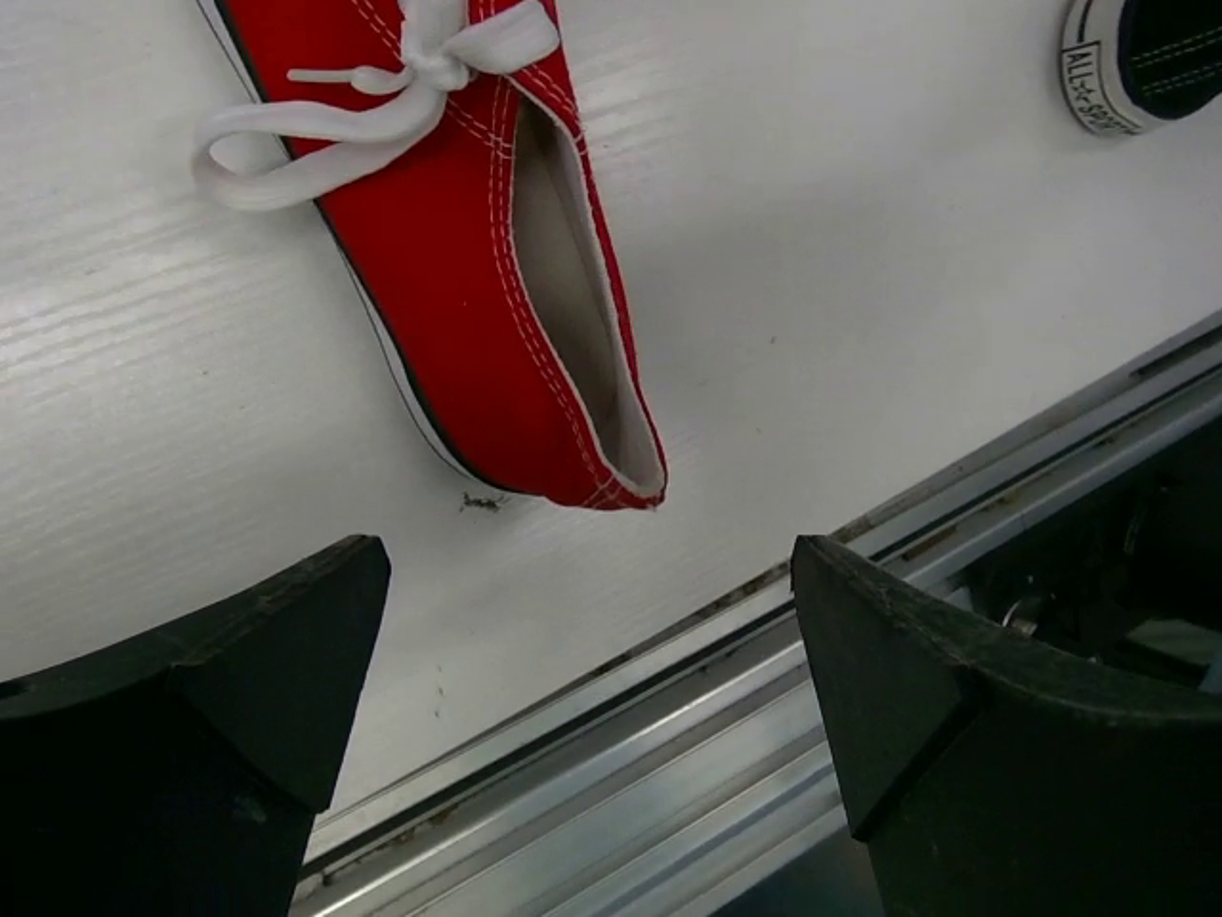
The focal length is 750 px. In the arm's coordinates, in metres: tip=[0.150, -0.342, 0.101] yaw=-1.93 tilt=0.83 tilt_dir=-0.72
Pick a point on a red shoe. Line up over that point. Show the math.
Red shoe: at (443, 148)
Going straight down, the gripper lands at: (494, 488)
Error right in the picture ~ -0.020 m
Error up in the picture ~ 0.085 m
Picture right, in the arm's axes = (cos(yaw), sin(yaw)) = (cos(-1.93), sin(-1.93)) = (-0.352, -0.936)
Picture up, in the arm's axes = (-sin(yaw), cos(yaw)) = (0.936, -0.352)
Move = error right * picture right + error up * picture up = -0.020 * (-0.352, -0.936) + 0.085 * (0.936, -0.352) = (0.087, -0.011) m
Goal = tip + move = (0.150, -0.342) + (0.087, -0.011) = (0.237, -0.353) m
Distance to move = sqrt(0.087**2 + (-0.011)**2) = 0.088 m
Lined up to begin with (within 0.02 m)? 0.088 >= 0.02, so no
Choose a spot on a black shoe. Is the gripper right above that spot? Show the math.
Black shoe: at (1138, 58)
Going straight down, the gripper lands at: (494, 488)
Error right in the picture ~ 0.227 m
Error up in the picture ~ 0.145 m
Picture right, in the arm's axes = (cos(yaw), sin(yaw)) = (cos(-1.93), sin(-1.93)) = (-0.352, -0.936)
Picture up, in the arm's axes = (-sin(yaw), cos(yaw)) = (0.936, -0.352)
Move = error right * picture right + error up * picture up = 0.227 * (-0.352, -0.936) + 0.145 * (0.936, -0.352) = (0.056, -0.264) m
Goal = tip + move = (0.150, -0.342) + (0.056, -0.264) = (0.206, -0.606) m
Distance to move = sqrt(0.056**2 + (-0.264)**2) = 0.270 m
Lined up (within 0.02 m)? 0.270 >= 0.02, so no
